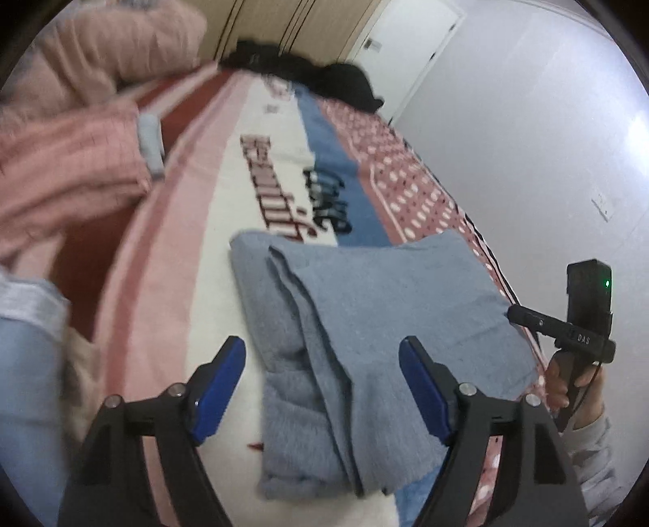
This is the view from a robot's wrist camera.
In this image, which is closer: the spot at (301, 406) or the spot at (310, 102)? Answer: the spot at (301, 406)
Find the distance between the spot at (232, 160) and the camera. (in cm) Answer: 29.5 cm
Need depth of the spot at (138, 262) from the camera. (in cm) Answer: 16.2 cm
Need the closer of the spot at (280, 270) and the spot at (394, 382) to the camera. Answer: the spot at (394, 382)
